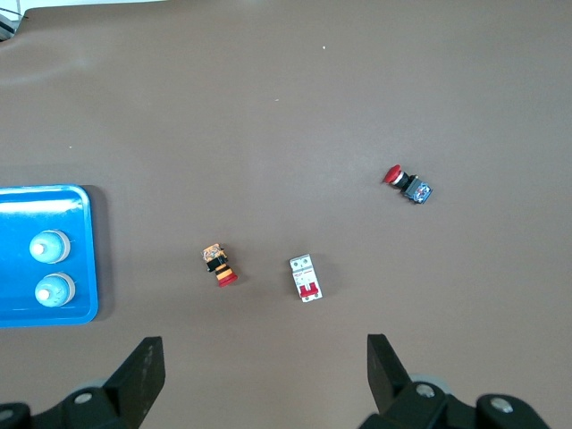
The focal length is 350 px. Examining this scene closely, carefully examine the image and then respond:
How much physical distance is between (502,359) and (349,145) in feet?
1.628

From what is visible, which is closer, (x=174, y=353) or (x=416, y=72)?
(x=416, y=72)

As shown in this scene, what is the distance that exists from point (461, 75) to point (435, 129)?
0.348 ft

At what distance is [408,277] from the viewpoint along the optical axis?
64.5 centimetres

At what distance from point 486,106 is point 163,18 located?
0.618 m

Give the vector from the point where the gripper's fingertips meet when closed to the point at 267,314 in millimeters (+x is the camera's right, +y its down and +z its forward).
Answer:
(-28, 128, 496)

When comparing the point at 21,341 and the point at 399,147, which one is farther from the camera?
the point at 21,341

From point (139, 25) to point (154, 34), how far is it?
0.032m

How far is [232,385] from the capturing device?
67.0 centimetres

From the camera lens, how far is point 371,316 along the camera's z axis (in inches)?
25.65

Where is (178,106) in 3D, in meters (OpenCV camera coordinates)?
(-0.206, -0.205, 0.647)

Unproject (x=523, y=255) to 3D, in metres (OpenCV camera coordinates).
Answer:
(0.435, 0.073, 0.633)

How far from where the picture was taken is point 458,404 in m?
0.106

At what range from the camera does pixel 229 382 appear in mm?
670

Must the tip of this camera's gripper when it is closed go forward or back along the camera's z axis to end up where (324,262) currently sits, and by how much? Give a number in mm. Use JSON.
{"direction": "forward", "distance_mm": 486}

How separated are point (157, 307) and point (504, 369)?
671 mm

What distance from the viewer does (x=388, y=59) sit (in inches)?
24.62

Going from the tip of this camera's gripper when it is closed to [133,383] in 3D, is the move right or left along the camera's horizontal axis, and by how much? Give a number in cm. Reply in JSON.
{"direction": "left", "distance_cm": 4.3}

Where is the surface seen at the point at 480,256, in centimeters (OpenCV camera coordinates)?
(35.7, 7.5, 63.7)

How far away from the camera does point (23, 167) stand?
0.665 meters

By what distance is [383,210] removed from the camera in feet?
2.100

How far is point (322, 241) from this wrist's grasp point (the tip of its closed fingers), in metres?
0.491

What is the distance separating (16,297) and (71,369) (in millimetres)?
181

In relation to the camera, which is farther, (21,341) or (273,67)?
(21,341)

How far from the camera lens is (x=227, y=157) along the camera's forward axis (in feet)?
2.126
